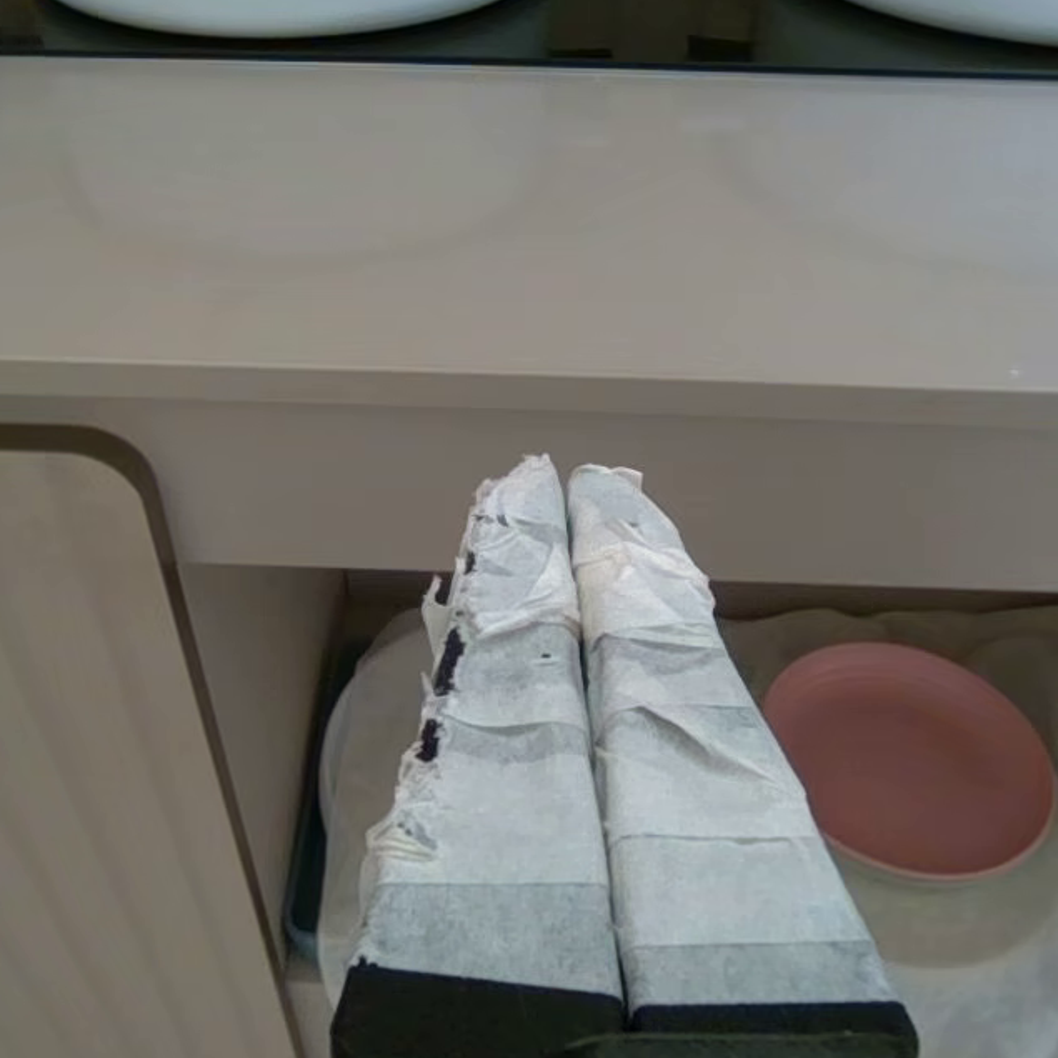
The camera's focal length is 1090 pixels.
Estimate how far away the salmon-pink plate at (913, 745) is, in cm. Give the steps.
Physical span ≈ 17.9 cm
Edge pixels: (862, 642), (976, 874)
Span in the image = √((976 - 862)² + (874 - 642)²) = 258 px
Depth = focal length · physical span / span in the image = 1090 · 17.9 / 258 = 75.6 cm
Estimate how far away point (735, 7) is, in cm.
60.5
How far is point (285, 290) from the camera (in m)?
0.394
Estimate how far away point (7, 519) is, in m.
0.407
